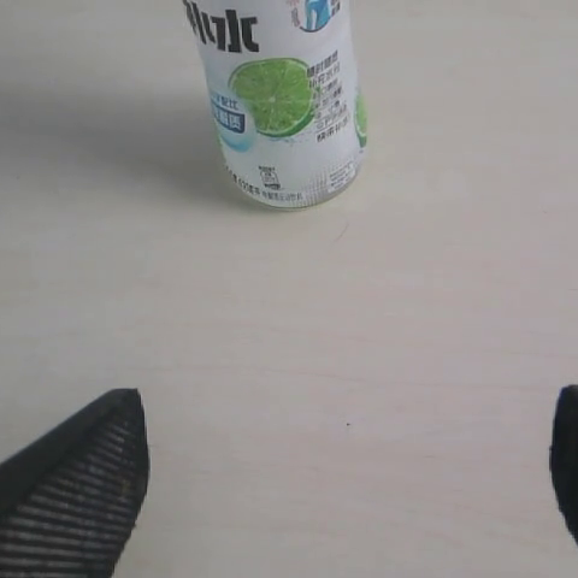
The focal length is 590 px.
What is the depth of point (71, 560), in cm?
8.2
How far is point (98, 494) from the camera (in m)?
0.09
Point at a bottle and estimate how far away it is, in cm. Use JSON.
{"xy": [278, 57], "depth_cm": 21.2}
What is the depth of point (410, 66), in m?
0.33
